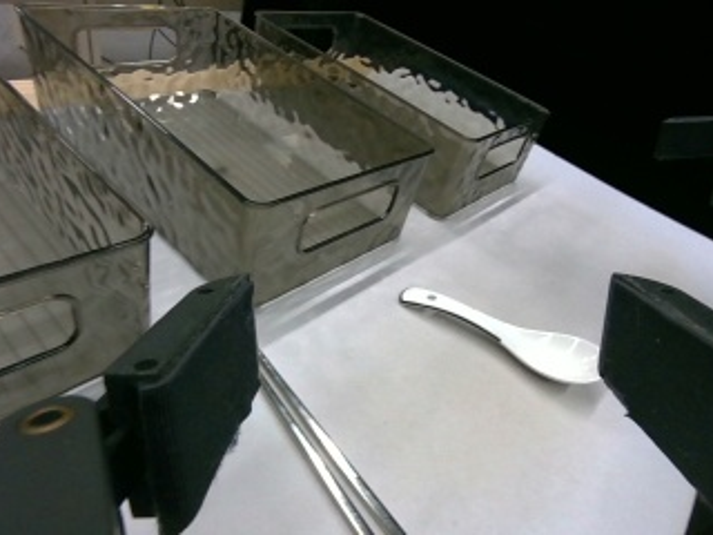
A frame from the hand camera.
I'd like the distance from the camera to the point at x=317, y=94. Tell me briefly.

About 38.5 cm from the camera.

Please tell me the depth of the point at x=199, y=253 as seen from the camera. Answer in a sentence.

That's 28.5 cm.

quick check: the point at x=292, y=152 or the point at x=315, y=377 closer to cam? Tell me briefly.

The point at x=315, y=377.

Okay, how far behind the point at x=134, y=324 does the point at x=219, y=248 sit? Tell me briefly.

By about 4.3 cm.

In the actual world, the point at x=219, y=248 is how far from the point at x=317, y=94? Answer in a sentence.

I'd say 17.8 cm.

